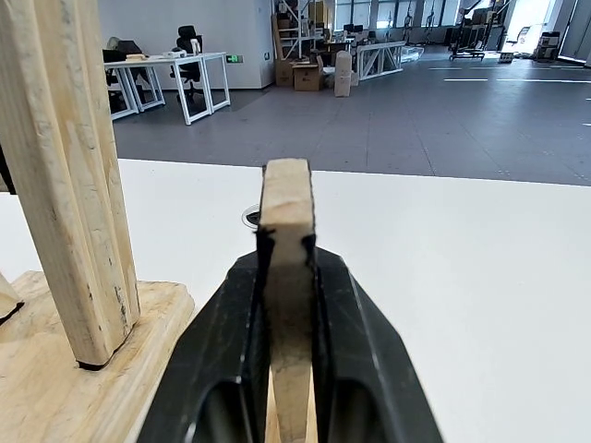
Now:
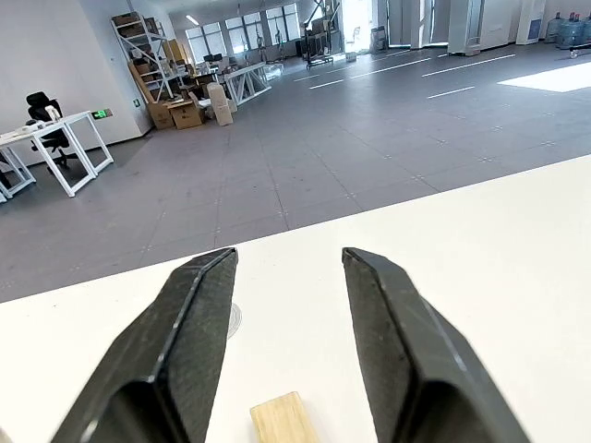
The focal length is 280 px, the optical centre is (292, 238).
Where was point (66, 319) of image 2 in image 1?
[158, 181]
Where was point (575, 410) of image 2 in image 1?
out of view
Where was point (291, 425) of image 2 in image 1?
hidden
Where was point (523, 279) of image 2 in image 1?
out of view
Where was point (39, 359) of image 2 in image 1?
[129, 199]
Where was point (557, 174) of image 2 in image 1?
out of view
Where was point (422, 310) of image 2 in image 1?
on the gripper
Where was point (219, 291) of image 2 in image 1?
on the gripper
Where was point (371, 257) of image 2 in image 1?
on the gripper
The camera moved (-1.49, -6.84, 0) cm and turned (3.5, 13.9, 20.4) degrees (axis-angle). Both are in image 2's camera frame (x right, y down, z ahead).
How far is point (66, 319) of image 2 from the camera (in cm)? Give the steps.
In image 1: (158, 181)
Lens distortion: small
Corrected for the turn = (158, 181) rotated by (-3.5, -13.9, -20.4) degrees = (53, 262)
Disparity in y = 262 − 319 = -57 px
Pixels from centre = 262 − 238 = 24 px
Depth = (focal length × move down − pixels from centre × move ahead) / disparity = (280 × (-6.84) − 24 × 0) / (-57) = (-1915.2 − 0) / (-57) = -1915.2 / (-57) = 33.6 cm
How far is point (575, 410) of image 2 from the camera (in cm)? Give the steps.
In image 1: out of view, so can't triangulate
Depth ≈ 17.0 cm
